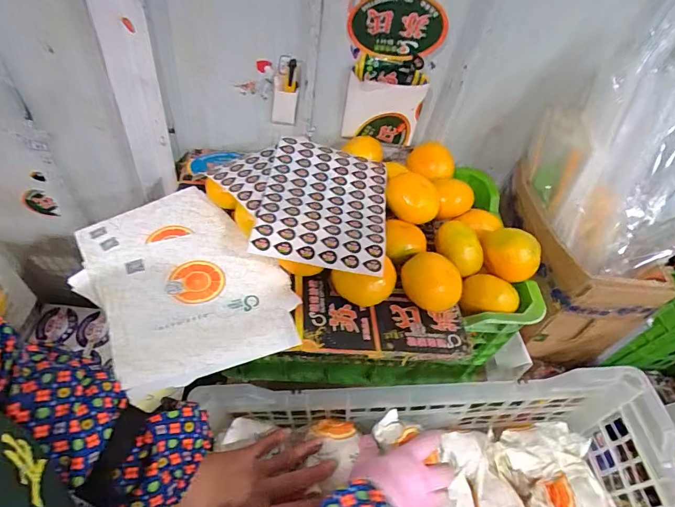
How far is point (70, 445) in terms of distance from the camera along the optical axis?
1.027 feet

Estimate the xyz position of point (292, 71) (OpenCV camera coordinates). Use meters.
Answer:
(-0.057, -0.225, 0.487)

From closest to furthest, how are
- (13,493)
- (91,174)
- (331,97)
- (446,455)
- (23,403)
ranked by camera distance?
(13,493), (23,403), (446,455), (331,97), (91,174)

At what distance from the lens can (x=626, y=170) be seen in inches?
20.14

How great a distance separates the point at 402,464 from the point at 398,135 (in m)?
0.451

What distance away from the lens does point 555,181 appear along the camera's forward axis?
0.585 metres

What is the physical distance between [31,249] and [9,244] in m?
0.038

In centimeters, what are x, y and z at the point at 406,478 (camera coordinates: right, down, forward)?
(6.9, 22.9, 41.0)

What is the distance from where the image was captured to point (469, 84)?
569mm

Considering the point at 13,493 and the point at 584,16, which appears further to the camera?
the point at 584,16

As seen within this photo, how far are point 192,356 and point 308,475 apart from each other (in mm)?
185

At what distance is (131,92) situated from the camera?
1.693ft

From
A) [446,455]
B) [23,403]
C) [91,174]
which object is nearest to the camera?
[23,403]

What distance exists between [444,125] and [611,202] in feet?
0.829

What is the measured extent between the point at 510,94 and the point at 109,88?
0.570 metres

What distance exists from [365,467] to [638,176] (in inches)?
18.42

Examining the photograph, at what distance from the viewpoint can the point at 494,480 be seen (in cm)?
50.6

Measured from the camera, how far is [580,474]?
19.71 inches

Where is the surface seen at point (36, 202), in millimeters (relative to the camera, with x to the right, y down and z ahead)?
(-549, -93, 690)

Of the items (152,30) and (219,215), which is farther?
(219,215)

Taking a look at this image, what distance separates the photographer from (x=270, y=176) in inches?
20.73

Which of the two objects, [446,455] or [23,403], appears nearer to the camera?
[23,403]

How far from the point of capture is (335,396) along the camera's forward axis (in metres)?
0.475
